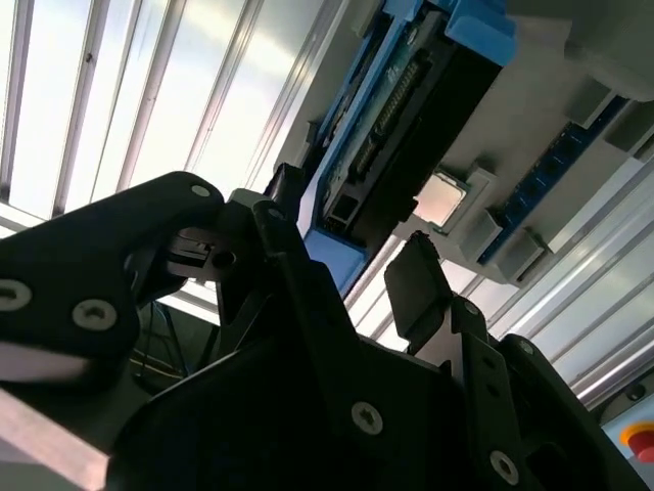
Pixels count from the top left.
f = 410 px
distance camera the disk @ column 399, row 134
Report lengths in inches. The distance between the camera and the disk @ column 399, row 134 comes out to 4.5 inches.
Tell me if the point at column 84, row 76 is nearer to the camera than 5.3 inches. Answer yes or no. no
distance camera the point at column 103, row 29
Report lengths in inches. The depth of the point at column 103, row 29 is 9.6 inches.
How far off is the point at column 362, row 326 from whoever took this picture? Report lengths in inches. The distance from the camera to the point at column 362, row 326 is 14.3 inches.
